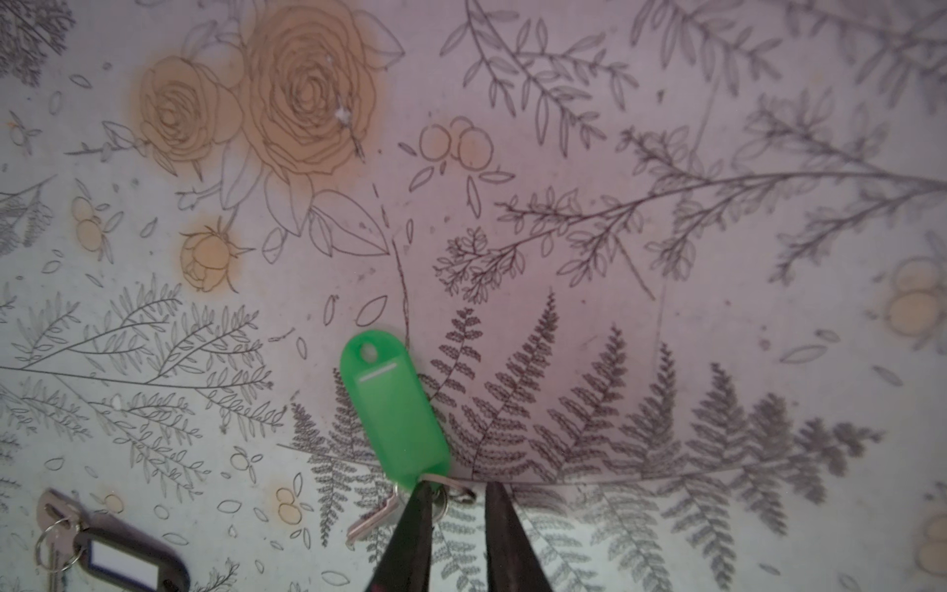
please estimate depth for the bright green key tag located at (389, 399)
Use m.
Estimated at 0.09 meters.
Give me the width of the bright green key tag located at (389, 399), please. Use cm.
2 centimeters or so.
